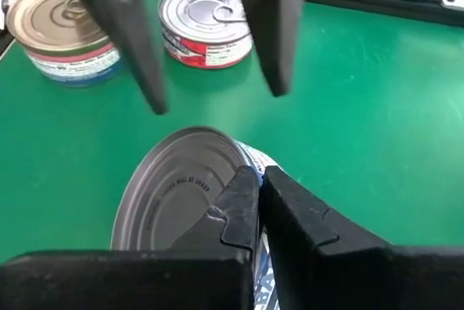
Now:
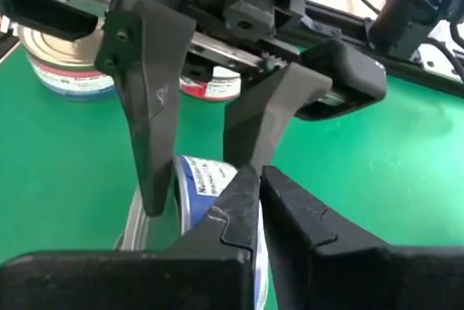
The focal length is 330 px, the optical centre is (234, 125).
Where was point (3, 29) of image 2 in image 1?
[0, 26]
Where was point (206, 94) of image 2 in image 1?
[206, 63]
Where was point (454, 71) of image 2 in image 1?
out of view
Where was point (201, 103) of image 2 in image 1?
[201, 72]
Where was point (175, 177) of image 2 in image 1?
moved
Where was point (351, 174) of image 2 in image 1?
[368, 129]
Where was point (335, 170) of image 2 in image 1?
[350, 126]
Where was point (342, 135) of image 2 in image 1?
[356, 88]
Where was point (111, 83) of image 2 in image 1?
[109, 63]
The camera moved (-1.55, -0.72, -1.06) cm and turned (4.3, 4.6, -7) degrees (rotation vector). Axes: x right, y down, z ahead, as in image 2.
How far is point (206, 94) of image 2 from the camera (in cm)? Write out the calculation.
In image 1: (206, 63)
Lens distortion: small
Without the rotation = (206, 63) rotated by (-4.3, -4.6, 7) degrees = (186, 83)
Disparity in x = 186 - 206 = -20 px
Pixels from centre = 186 - 234 = -48 px
Depth = (focal length · move right - pixels from centre · move ahead) / disparity = (330 · (-1.55) - (-48) · (-1.06)) / (-20) = (-511.5 - 50.88) / (-20) = -562.38 / (-20) = 28.1 cm
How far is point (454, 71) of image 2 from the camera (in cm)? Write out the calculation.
In image 1: out of view, so can't triangulate
Depth by eye ≈ 37.3 cm
